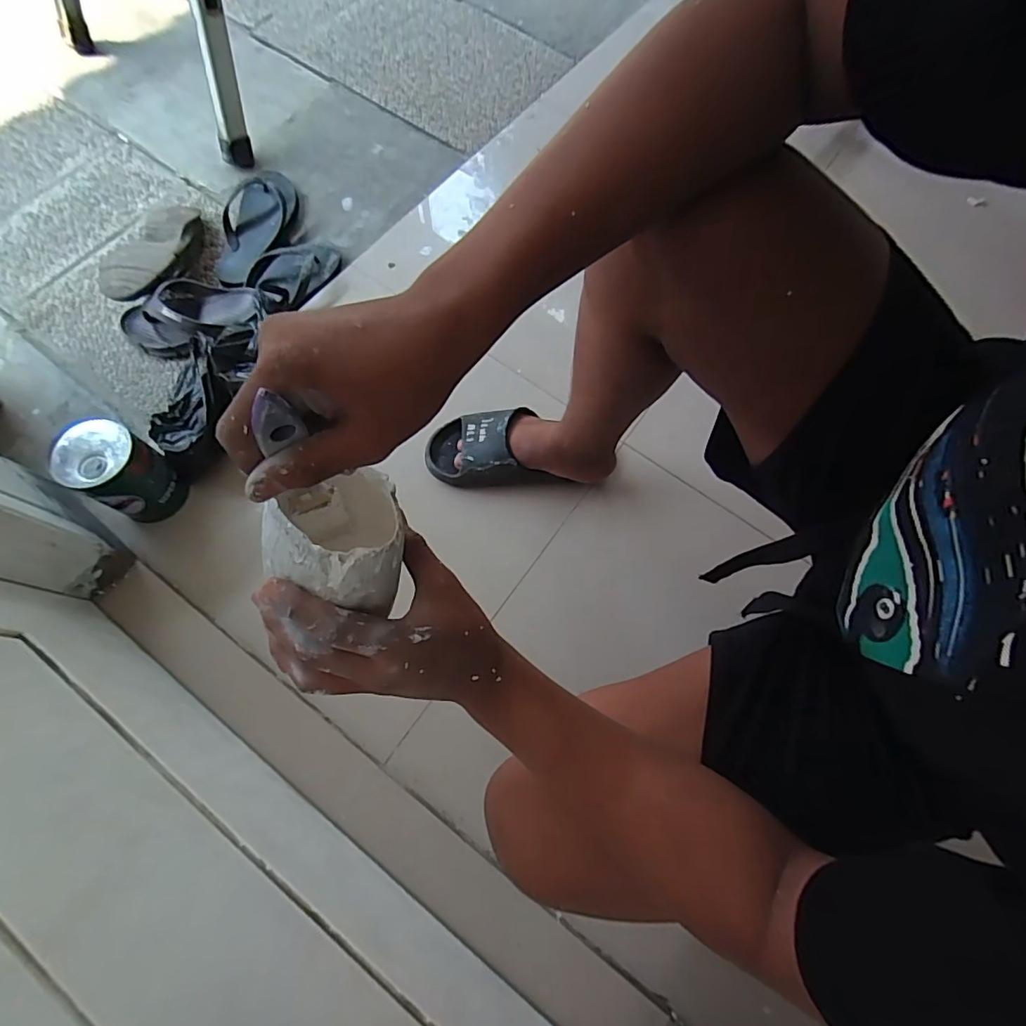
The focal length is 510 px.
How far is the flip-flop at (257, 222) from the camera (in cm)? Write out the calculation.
Edge pixels: (291, 181), (216, 276)
True size ≈ 22.3 cm
Size in pixels = sqrt((291 - 216)^2 + (276 - 181)^2) = 121 px
Distance from the camera = focal length * true size / size in pixels = 510 * 22.3 / 121 = 94.0 cm
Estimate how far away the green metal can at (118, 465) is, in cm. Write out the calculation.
Edge pixels: (56, 438), (185, 500)
True size ≈ 20.1 cm
Size in pixels = sqrt((185 - 56)^2 + (500 - 438)^2) = 143 px
Distance from the camera = focal length * true size / size in pixels = 510 * 20.1 / 143 = 71.7 cm
